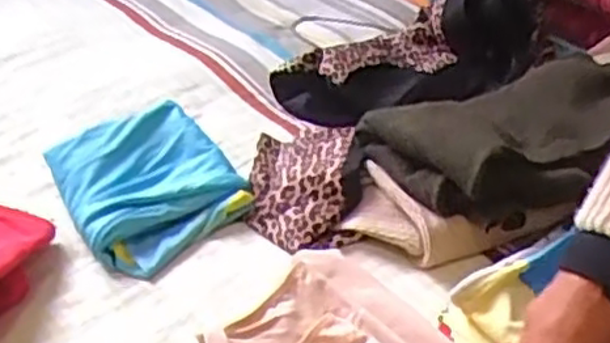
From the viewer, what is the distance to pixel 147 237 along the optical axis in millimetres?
747

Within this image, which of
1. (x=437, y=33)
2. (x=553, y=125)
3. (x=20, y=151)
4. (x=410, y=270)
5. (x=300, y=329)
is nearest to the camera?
(x=300, y=329)

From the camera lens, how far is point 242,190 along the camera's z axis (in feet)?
2.52

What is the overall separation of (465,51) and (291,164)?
270 mm

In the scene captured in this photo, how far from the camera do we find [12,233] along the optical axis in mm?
740

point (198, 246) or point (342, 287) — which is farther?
point (198, 246)

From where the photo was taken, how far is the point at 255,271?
713 millimetres

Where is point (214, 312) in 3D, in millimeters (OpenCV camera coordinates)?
(-75, 116, 681)

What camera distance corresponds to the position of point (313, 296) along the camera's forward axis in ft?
2.11

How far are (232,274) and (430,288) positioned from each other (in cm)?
17.0

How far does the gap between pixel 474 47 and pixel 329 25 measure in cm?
22.0

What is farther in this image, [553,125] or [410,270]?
[553,125]

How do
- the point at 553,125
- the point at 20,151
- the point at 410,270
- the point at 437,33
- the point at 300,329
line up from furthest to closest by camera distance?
1. the point at 437,33
2. the point at 20,151
3. the point at 553,125
4. the point at 410,270
5. the point at 300,329

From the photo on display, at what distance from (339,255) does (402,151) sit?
10.9cm

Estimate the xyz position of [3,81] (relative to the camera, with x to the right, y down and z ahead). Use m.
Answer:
(-0.359, -0.106, 1.018)

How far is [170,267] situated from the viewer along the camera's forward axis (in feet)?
2.37

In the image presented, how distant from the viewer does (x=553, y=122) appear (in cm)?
76.5

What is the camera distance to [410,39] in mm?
951

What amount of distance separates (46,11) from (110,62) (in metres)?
0.23

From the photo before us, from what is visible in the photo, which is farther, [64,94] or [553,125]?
[64,94]

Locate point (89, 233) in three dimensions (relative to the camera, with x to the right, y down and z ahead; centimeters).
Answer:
(-18.8, 5.5, 73.4)

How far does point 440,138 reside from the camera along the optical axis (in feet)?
2.24

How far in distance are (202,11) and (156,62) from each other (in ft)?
0.50
